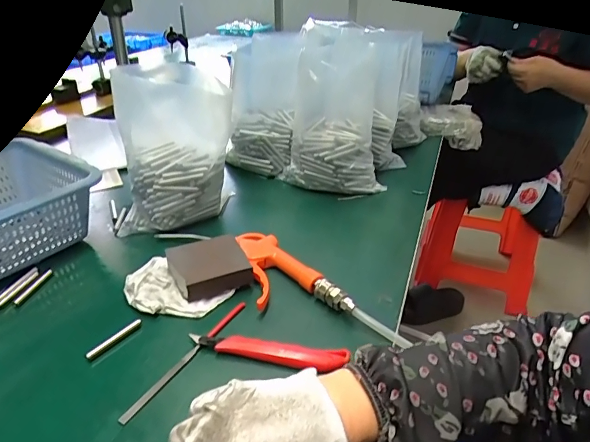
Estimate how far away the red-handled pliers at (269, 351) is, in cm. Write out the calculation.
Edges: (190, 339), (349, 360)
Actual size across the view ≈ 14.8 cm
Apparent size = √((349 - 190)² + (360 - 339)²) = 160 px
Focal length ≈ 420 px
Depth = focal length · actual size / apparent size = 420 · 14.8 / 160 = 38.9 cm
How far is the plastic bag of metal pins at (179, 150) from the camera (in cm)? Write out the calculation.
Edges: (169, 62), (169, 230)
Actual size across the view ≈ 22.5 cm
Apparent size = 230 - 62 = 168 px
Depth = focal length · actual size / apparent size = 420 · 22.5 / 168 = 56.2 cm
